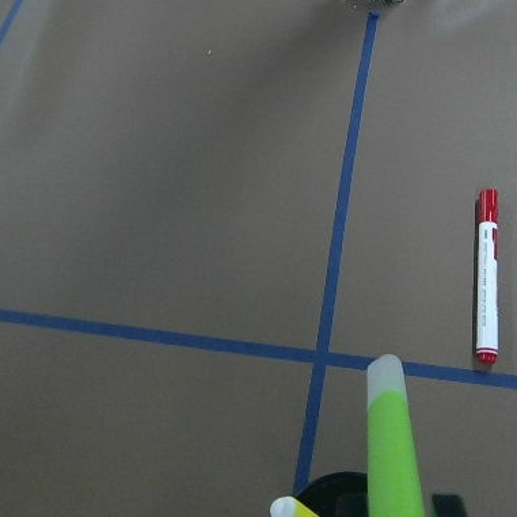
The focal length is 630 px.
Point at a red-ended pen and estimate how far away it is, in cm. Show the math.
Position in the image: (487, 204)
Endpoints: (486, 190), (486, 362)
Size in pixels = 362 - 190 = 172 px
Physical size: about 14.5 cm
Depth = focal length * physical size / size in pixels = 630 * 14.5 / 172 = 53.1 cm
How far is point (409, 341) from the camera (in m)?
0.488
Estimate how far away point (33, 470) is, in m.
0.461
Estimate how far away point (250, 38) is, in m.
0.651
